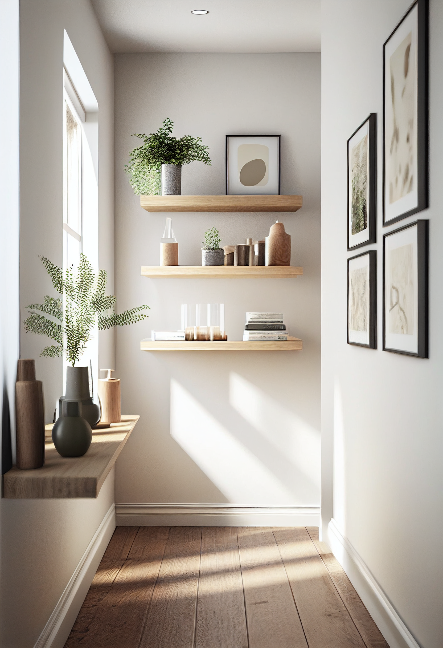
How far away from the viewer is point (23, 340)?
1.58 metres

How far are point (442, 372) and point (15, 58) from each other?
1507 millimetres

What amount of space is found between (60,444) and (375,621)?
1.43 m

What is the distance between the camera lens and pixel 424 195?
1539mm

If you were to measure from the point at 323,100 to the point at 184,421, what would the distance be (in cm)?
199

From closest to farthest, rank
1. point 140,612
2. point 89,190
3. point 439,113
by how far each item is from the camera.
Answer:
point 439,113
point 140,612
point 89,190

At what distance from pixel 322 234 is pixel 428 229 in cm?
135

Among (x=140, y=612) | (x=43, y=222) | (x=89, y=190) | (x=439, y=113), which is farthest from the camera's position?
(x=89, y=190)

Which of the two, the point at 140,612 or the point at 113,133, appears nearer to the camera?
the point at 140,612

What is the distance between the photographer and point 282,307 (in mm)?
3182

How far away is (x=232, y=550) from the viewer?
279 centimetres

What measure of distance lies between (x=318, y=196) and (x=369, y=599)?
2167mm

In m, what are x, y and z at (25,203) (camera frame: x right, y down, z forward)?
(-0.60, -0.37, 1.61)

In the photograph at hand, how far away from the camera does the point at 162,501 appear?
3182 millimetres

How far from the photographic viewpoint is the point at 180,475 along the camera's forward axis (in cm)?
319

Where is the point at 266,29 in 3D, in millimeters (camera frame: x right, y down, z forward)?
(250, -1624, 2883)

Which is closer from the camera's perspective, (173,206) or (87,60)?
(87,60)

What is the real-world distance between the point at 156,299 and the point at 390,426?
173cm

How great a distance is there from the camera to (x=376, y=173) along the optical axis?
2.01 m

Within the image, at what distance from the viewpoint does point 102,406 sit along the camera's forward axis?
7.16ft

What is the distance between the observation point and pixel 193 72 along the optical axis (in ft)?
10.4

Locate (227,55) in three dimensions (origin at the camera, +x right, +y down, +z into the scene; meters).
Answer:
(0.03, -1.63, 3.17)

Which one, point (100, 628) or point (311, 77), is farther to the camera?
point (311, 77)
